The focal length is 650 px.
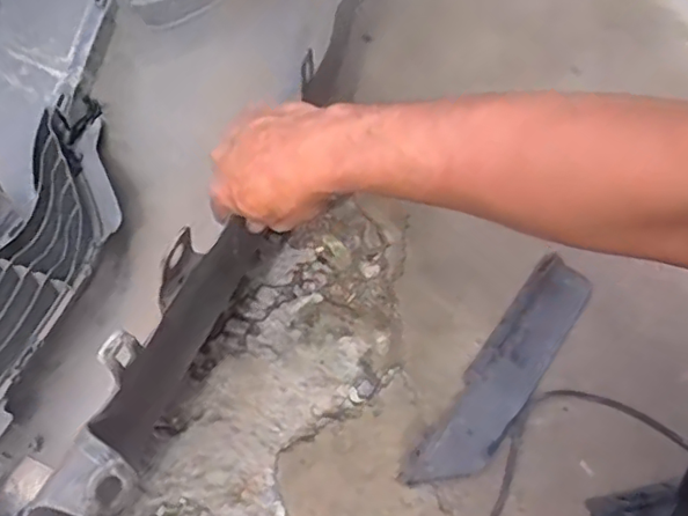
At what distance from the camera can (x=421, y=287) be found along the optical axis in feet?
2.679

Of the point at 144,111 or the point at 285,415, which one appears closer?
the point at 285,415

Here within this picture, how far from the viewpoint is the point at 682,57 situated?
1.120 meters

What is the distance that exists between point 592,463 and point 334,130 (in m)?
0.504

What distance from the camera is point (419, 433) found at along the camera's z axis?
705 mm

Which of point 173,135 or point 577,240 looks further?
point 173,135

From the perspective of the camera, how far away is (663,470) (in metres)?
0.695

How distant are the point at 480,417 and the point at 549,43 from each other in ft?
2.320

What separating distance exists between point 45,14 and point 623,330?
33.44 inches

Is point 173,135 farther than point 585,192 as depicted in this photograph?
Yes

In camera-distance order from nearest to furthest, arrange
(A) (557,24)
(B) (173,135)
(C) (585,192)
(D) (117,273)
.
1. (C) (585,192)
2. (D) (117,273)
3. (B) (173,135)
4. (A) (557,24)

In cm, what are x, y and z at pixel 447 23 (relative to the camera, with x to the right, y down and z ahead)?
(18.5, -41.8, 115.2)

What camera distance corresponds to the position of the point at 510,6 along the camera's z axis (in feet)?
3.636

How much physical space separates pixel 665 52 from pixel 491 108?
0.959m

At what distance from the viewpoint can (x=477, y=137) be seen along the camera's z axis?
353 mm

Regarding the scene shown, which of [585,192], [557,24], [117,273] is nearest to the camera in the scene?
[585,192]

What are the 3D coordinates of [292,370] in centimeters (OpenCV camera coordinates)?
(-6.1, 13.4, 76.9)

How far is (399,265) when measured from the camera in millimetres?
836

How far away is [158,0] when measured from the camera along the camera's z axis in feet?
2.569

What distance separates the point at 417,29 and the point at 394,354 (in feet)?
2.175

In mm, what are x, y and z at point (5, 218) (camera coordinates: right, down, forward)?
(-402, -47, 768)

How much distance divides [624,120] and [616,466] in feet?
1.648

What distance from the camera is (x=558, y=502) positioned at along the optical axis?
2.208 ft
